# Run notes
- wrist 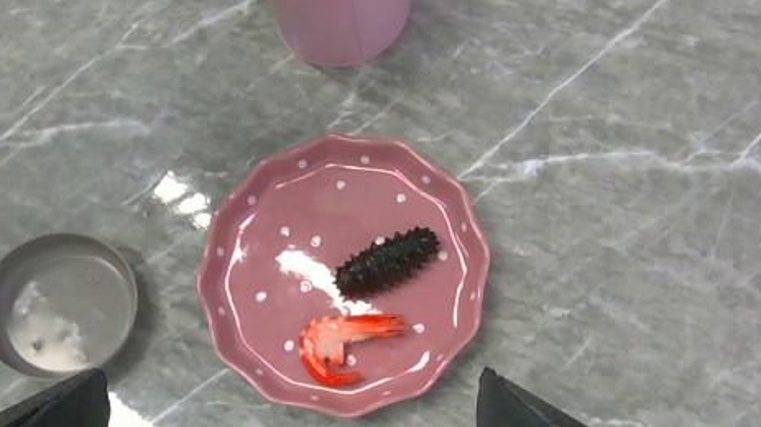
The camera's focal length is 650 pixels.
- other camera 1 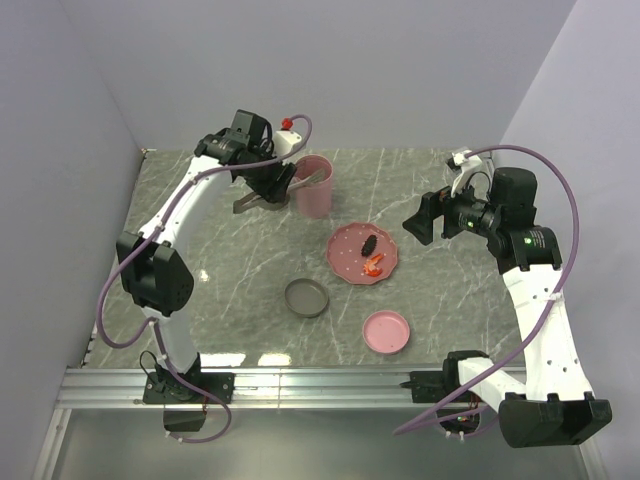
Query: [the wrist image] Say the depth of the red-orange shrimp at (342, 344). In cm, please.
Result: approx. 43.3 cm
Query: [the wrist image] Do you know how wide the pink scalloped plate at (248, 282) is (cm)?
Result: approx. 19.3 cm
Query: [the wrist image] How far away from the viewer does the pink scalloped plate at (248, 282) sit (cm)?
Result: approx. 45.9 cm
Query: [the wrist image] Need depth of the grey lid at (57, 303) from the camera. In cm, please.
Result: approx. 48.5 cm
